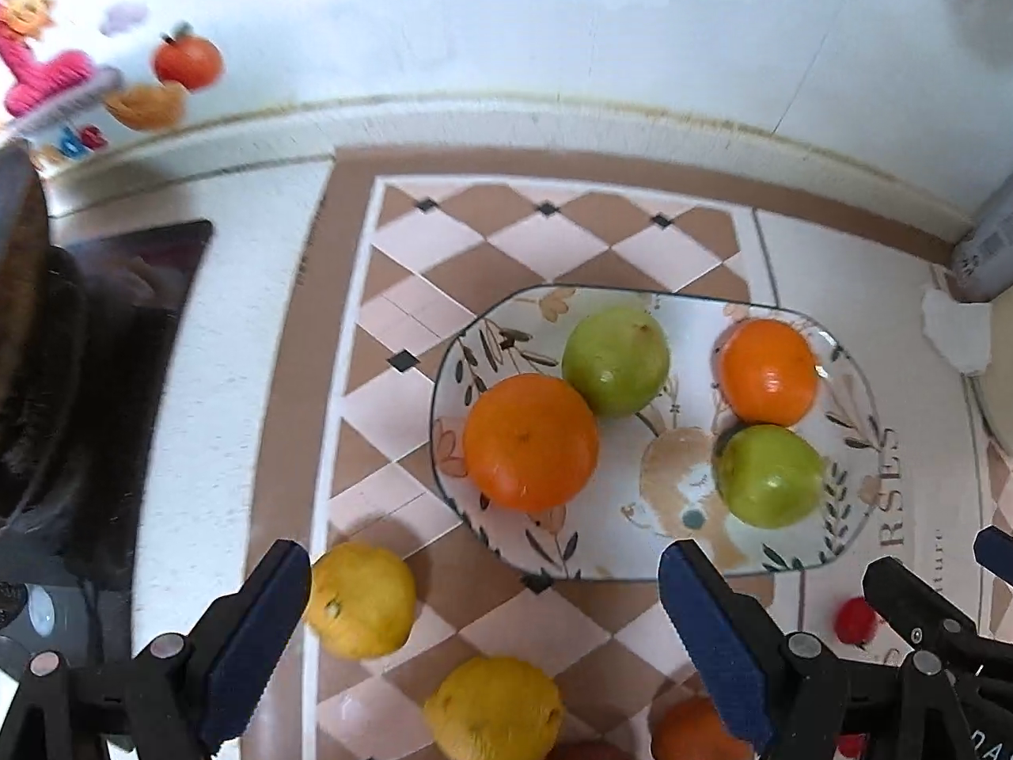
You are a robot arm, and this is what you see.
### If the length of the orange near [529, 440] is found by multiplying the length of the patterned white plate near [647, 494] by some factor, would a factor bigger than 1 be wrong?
yes

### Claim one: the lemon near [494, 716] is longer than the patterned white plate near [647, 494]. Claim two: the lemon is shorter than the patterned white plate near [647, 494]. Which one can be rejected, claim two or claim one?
claim one

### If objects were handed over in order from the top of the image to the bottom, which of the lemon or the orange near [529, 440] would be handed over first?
the orange

